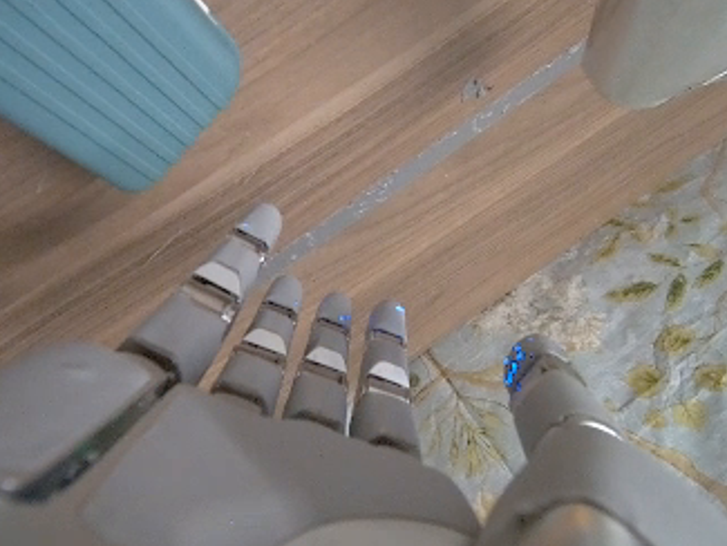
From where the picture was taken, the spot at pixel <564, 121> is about 43.2 cm away.
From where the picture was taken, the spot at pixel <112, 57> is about 17.5 cm away.
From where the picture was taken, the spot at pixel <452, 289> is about 51.3 cm away.
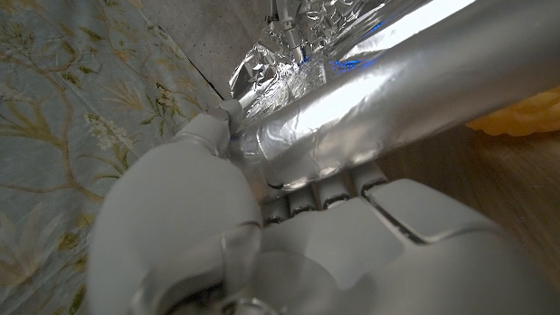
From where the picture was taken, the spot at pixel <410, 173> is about 24.3 cm away.
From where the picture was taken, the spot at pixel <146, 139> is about 53.5 cm away.
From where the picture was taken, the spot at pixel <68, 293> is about 32.7 cm away.
